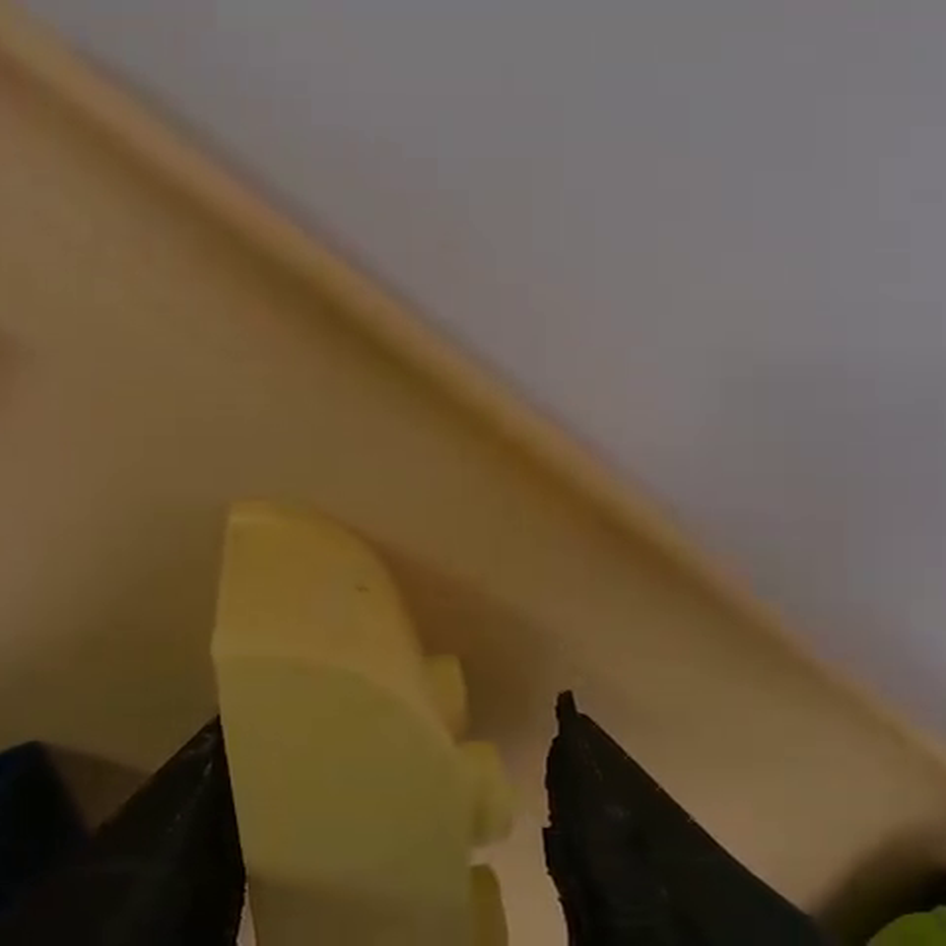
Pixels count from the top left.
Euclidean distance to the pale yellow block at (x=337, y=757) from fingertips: 3 cm
